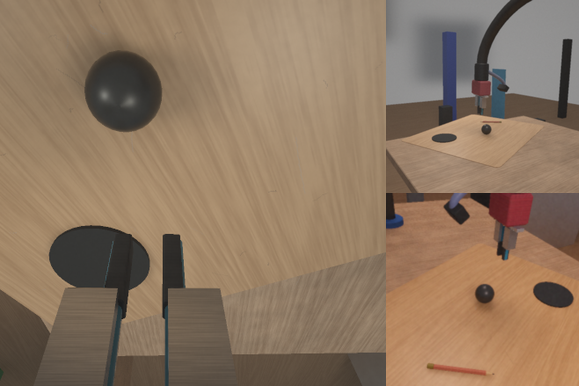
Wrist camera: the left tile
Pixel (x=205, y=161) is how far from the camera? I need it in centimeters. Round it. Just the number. 21
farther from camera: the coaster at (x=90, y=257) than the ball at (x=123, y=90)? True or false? True.
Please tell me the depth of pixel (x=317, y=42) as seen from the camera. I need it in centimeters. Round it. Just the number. 17
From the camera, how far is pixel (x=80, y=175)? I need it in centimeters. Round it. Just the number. 21
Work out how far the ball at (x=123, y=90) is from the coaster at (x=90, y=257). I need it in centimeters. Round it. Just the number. 18
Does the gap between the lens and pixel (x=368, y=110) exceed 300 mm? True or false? False.
